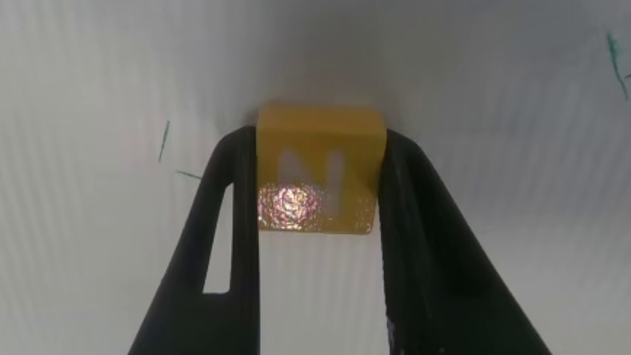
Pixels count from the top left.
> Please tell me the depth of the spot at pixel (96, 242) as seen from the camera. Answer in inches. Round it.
It's about 6 inches away.
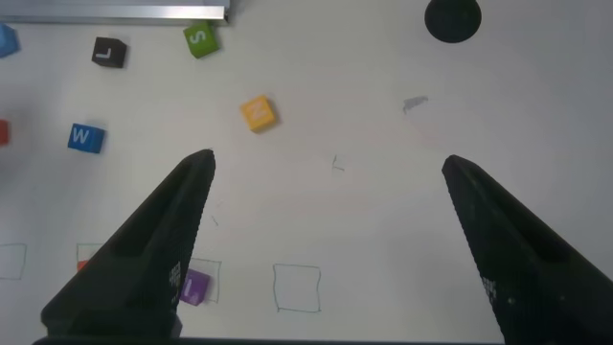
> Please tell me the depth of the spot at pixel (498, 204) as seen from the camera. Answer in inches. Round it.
It's about 4 inches away.
